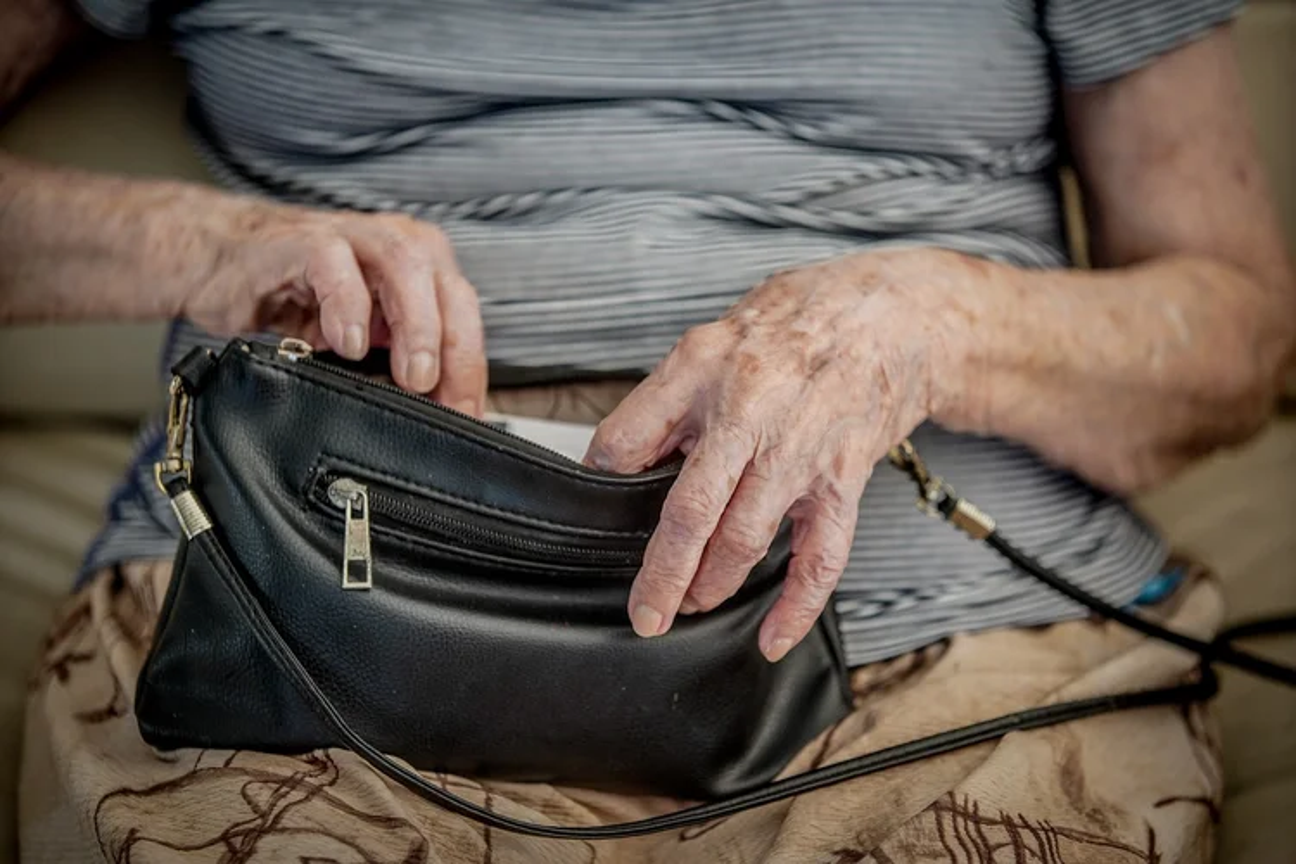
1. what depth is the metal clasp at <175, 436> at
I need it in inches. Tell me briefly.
I'd estimate 22.5 inches.
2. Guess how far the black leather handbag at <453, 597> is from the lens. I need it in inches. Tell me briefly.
Estimated at 22.6 inches.
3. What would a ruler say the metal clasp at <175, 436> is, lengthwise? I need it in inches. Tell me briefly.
Estimated 1.5 inches.
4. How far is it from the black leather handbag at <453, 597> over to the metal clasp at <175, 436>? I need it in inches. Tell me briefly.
Best guess: 4.1 inches.
